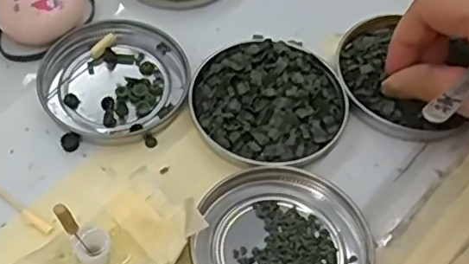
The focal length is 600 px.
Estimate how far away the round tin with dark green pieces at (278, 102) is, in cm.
30.7
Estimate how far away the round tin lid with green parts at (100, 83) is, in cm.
32.4
